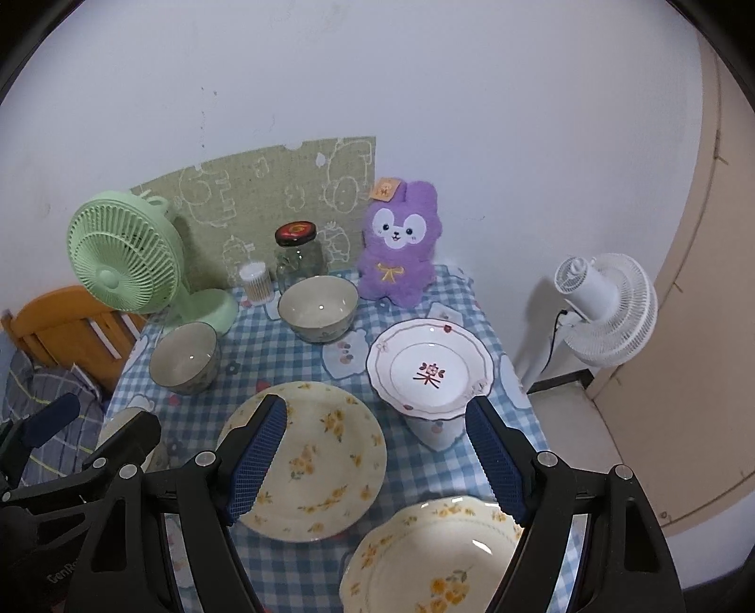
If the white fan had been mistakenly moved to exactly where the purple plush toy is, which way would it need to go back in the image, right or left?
right
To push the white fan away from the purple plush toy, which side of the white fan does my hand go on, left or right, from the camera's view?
left
